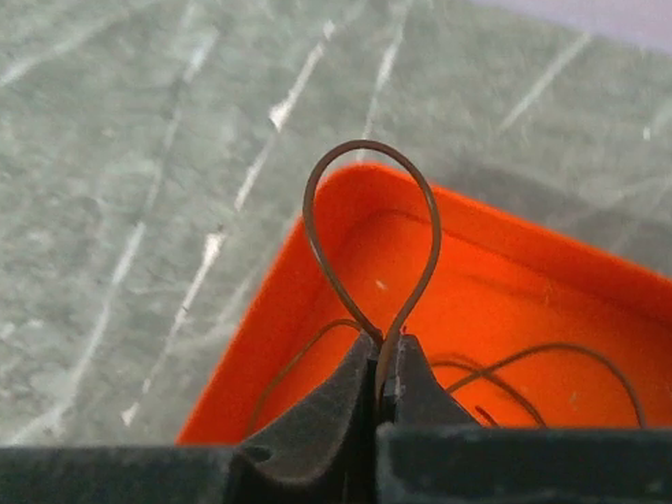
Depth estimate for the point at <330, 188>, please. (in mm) About 220 millimetres from the camera.
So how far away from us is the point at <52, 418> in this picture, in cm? It's 28.5 centimetres away.
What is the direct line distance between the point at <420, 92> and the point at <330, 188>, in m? Roughly 0.095 metres in a straight line.
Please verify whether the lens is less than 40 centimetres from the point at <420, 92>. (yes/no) yes
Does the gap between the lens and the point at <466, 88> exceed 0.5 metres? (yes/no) no
